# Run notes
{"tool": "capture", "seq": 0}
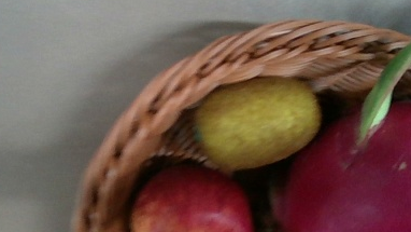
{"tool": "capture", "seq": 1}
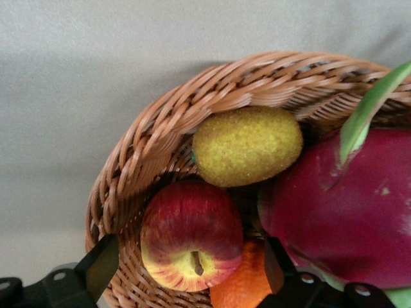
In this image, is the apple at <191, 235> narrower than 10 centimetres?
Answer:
yes
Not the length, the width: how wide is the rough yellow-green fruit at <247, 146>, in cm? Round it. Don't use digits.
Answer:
four centimetres
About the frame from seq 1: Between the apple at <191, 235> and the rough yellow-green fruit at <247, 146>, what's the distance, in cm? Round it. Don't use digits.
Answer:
six centimetres
